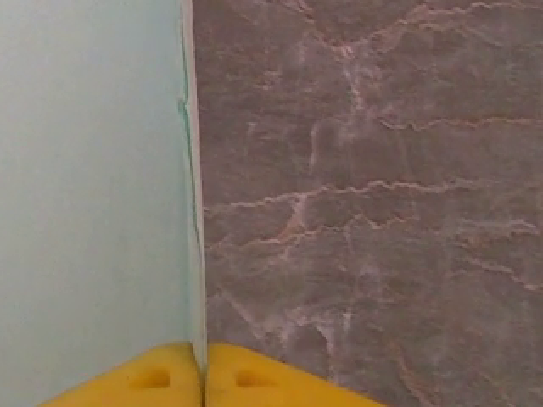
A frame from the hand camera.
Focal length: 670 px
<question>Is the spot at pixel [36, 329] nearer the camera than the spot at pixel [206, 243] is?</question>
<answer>yep</answer>
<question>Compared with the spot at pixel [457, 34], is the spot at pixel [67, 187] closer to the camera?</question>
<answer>yep</answer>
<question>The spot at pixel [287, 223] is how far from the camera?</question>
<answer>17.3 cm</answer>
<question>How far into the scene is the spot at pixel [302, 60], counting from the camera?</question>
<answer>17.8 cm</answer>
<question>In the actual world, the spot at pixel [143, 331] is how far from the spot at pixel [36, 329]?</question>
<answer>2.3 cm</answer>
